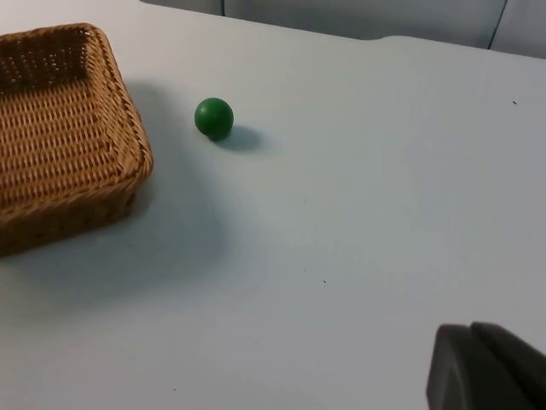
In camera coordinates, the spot at (236, 200) has a depth of 525 millimetres.
Checking the spot at (313, 29) against the spot at (296, 268), the one with less depth is the spot at (296, 268).
The picture puts the spot at (106, 349) at a depth of 415 millimetres.
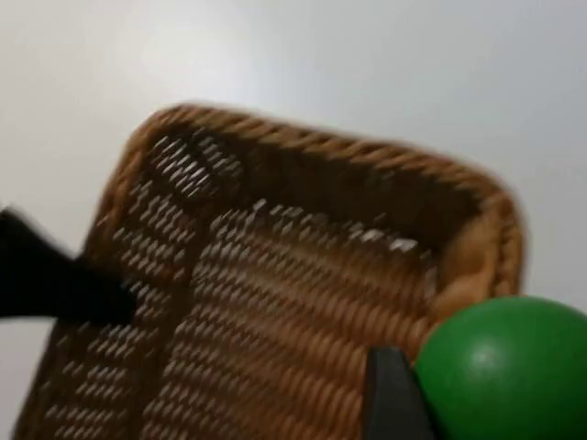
In camera coordinates, the spot at (548, 216) has a depth of 346 millimetres.
Checking the spot at (15, 118) against the spot at (507, 105), the one with less depth is the spot at (507, 105).
The picture puts the spot at (366, 22) at a depth of 432 millimetres.
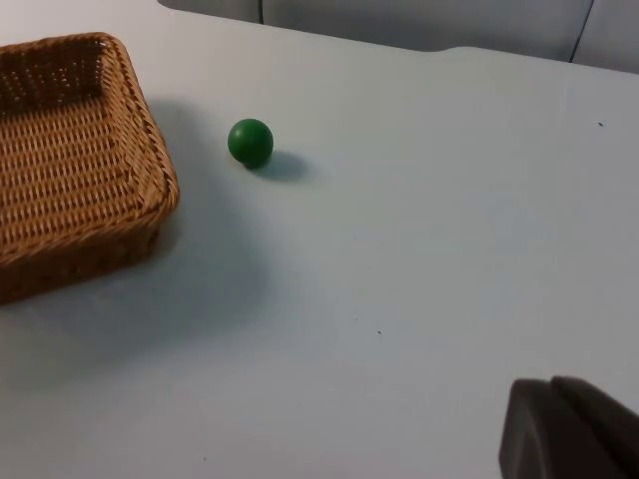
In camera coordinates, the spot at (415, 126) has a depth of 636 millimetres.
Checking the spot at (614, 72) against the spot at (285, 327), the one with less depth is the spot at (285, 327).
The picture puts the spot at (603, 189) at a depth of 576 millimetres.
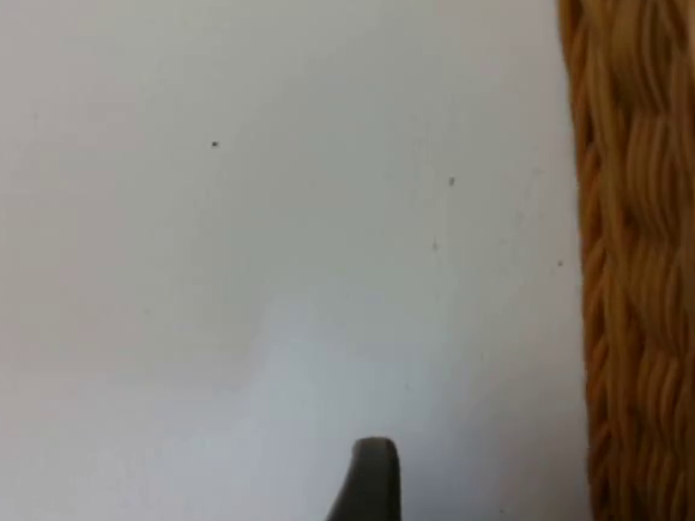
In camera coordinates, the spot at (112, 294) has a depth of 139 millimetres.
Checking the spot at (96, 42) against the spot at (453, 62), the one with less depth is the spot at (96, 42).
The picture puts the spot at (296, 62) at a depth of 147 millimetres.
